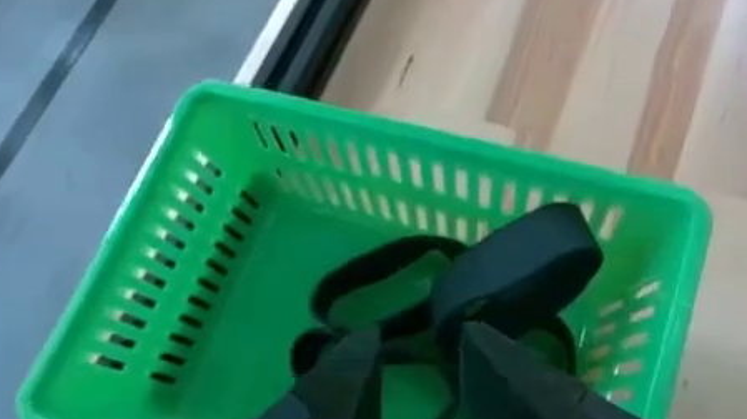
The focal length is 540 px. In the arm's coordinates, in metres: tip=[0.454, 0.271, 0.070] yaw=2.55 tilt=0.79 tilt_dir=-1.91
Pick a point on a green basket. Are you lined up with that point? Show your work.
Green basket: at (286, 182)
Where the gripper would land if it went straight down: (464, 399)
Offset right in the image: about -0.058 m
Offset up in the image: about 0.079 m
Image right, in the arm's axes = (cos(yaw), sin(yaw)) = (cos(2.55), sin(2.55)) = (-0.830, 0.558)
Image up, in the arm's axes = (-sin(yaw), cos(yaw)) = (-0.558, -0.830)
Move = offset right * image right + offset up * image up = -0.058 * (-0.830, 0.558) + 0.079 * (-0.558, -0.830) = (0.004, -0.098) m
New position = tip + move = (0.454, 0.271) + (0.004, -0.098) = (0.458, 0.173) m
Length of the move = sqrt(0.004^2 + (-0.098)^2) = 0.098 m
Lined up (within 0.02 m)? 0.098 >= 0.02, so no
